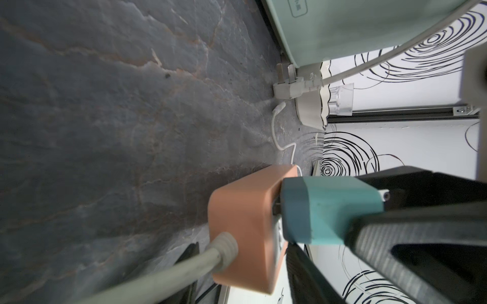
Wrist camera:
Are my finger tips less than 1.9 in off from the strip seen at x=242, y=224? yep
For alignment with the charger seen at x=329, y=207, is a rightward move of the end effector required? yep
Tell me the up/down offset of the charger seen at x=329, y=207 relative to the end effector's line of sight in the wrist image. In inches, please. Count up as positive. 1.2
